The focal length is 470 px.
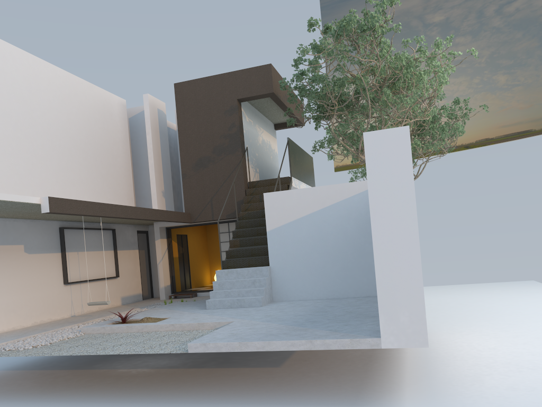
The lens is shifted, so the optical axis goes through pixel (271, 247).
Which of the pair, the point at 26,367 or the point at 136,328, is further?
the point at 26,367

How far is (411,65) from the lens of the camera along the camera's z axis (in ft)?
33.5

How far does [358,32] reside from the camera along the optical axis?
8.88m

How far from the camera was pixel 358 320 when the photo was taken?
634 centimetres

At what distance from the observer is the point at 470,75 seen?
2038 cm

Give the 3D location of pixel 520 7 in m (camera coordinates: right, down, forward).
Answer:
(10.12, -9.75, 18.95)

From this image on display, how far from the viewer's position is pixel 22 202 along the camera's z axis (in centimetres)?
726

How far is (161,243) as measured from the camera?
1313cm

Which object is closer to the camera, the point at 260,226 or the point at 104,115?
the point at 260,226

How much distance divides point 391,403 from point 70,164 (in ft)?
30.2

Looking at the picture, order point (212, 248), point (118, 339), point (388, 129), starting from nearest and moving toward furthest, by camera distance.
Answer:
point (388, 129) < point (118, 339) < point (212, 248)

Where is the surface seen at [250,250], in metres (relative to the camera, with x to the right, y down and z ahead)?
(-0.46, 0.07, 10.20)

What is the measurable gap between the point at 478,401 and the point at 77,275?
901 cm

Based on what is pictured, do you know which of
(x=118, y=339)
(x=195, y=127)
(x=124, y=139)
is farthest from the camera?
(x=124, y=139)

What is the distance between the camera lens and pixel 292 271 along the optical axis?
31.2 ft

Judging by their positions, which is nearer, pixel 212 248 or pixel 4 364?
pixel 4 364

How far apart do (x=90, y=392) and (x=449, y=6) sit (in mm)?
21731

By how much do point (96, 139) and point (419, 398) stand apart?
33.5 ft

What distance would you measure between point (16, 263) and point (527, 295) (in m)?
12.5

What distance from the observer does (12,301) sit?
29.9 ft

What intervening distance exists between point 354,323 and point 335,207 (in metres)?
3.52

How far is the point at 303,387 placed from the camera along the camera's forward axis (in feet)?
20.0

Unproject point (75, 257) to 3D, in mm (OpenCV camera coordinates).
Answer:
(-4555, 223, 10913)
